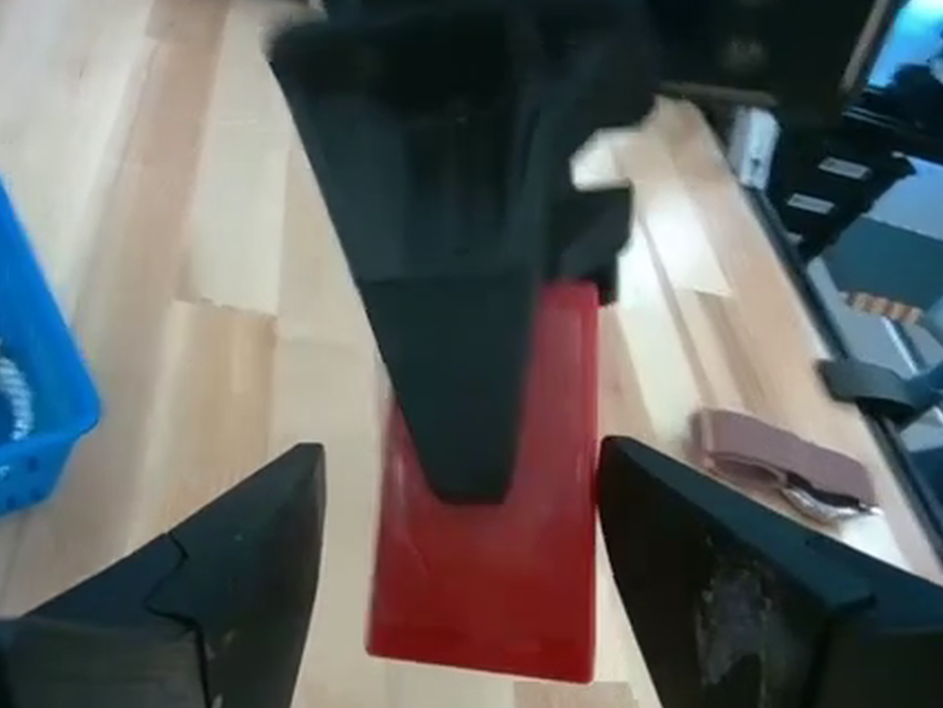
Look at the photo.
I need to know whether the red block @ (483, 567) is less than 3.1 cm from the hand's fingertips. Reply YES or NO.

YES

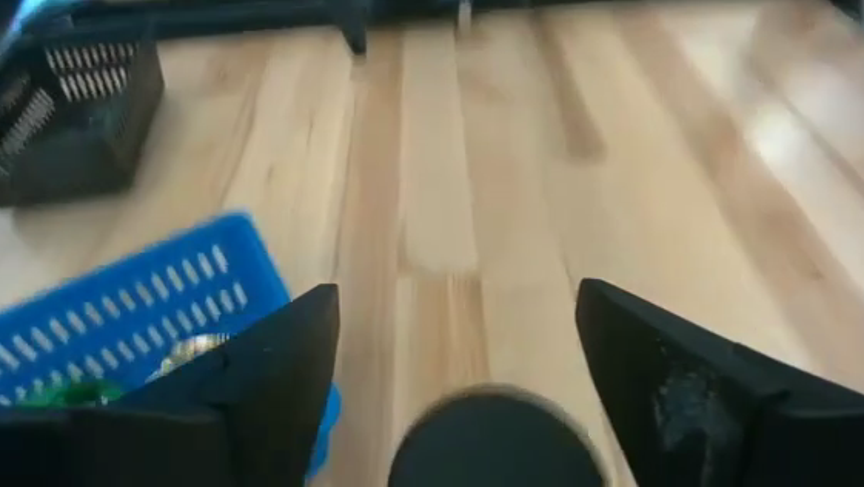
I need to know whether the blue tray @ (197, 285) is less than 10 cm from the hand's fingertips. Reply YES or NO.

NO

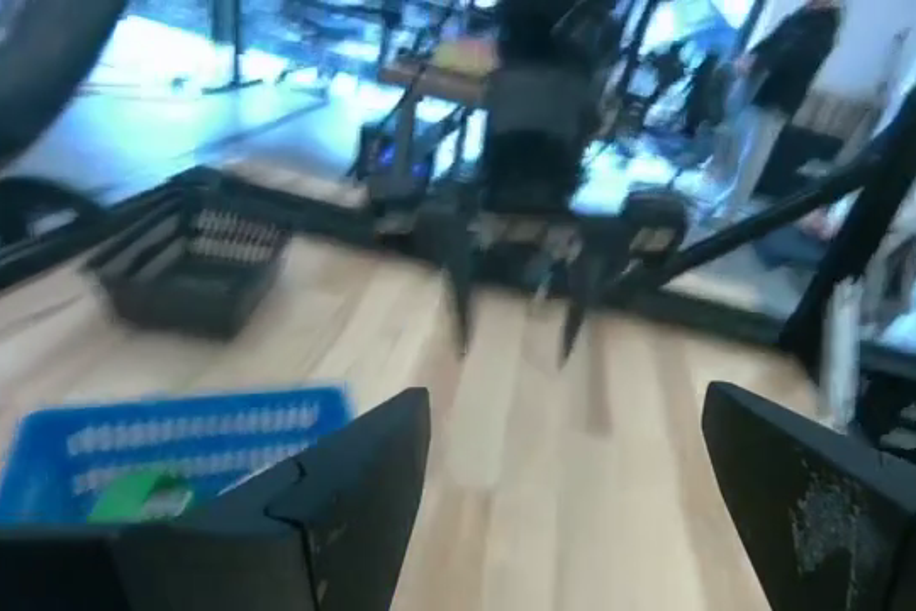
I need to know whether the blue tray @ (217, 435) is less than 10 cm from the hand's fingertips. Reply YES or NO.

NO

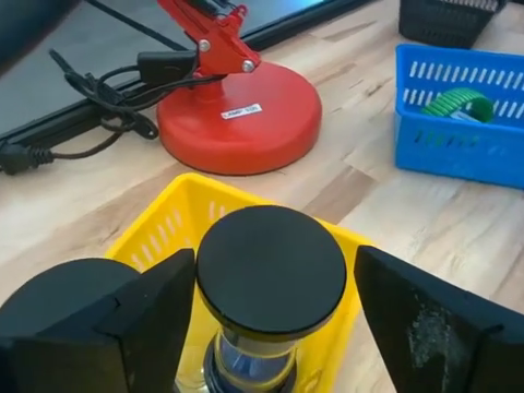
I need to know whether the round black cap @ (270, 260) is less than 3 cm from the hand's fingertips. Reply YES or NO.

YES

